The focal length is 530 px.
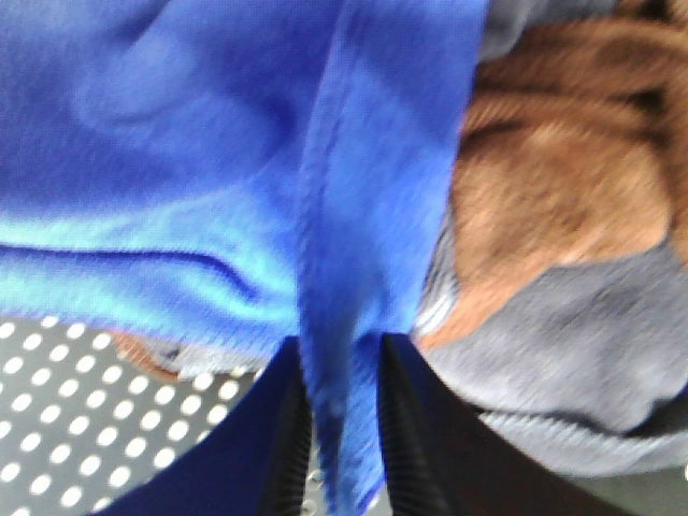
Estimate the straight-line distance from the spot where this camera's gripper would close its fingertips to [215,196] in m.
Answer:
0.06

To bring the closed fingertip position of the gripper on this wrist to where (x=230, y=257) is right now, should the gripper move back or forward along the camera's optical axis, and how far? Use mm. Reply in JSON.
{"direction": "forward", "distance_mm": 37}

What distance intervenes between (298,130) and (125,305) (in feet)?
0.24

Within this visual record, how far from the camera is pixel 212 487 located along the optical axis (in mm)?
64

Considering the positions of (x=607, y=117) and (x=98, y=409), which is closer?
(x=607, y=117)

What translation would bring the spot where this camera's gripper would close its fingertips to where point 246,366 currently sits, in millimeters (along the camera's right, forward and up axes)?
(-34, 69, -15)

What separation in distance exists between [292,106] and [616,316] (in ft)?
0.33

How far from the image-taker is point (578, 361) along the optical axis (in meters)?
0.15

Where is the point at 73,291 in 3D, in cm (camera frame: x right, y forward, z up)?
(-7.4, 14.8, -1.6)

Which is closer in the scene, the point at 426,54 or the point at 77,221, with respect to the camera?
the point at 426,54

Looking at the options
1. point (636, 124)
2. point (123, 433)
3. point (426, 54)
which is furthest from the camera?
point (123, 433)

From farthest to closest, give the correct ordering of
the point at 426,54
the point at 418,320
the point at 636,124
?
the point at 418,320, the point at 636,124, the point at 426,54

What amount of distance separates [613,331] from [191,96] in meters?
0.12

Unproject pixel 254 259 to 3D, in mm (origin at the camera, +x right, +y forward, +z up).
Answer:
(-26, 157, -7)

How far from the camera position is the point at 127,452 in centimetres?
18.2

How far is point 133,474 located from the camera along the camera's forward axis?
178 mm

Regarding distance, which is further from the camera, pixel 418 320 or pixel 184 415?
pixel 184 415

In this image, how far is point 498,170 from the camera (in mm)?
128

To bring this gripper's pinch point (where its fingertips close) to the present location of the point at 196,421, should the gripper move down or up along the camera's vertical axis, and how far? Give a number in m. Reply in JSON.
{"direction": "down", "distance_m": 0.036}

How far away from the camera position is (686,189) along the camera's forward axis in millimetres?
118

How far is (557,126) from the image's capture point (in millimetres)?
123

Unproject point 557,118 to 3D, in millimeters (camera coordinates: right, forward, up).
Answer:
(50, 123, 27)

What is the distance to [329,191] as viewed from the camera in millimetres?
93

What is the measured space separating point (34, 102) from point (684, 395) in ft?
0.58

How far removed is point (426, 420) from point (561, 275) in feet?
0.25

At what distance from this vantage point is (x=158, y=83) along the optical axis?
4.87 inches

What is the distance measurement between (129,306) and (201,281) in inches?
0.83
